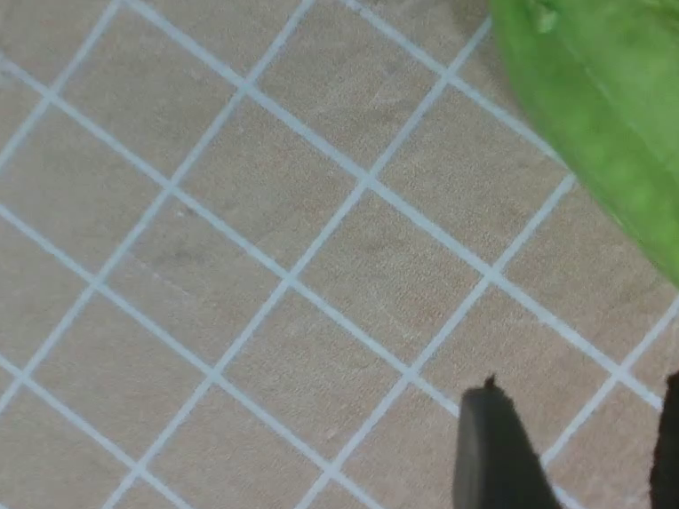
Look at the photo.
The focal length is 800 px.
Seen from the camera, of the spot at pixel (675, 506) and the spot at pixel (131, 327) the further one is the spot at pixel (131, 327).
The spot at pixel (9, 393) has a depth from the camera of 10 inches.
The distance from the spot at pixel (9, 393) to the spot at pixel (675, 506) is 8 inches.
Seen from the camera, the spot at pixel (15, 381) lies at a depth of 10 inches.
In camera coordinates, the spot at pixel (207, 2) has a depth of 10 inches.
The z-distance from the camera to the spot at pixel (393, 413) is 10 inches.
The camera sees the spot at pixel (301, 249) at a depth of 10 inches.
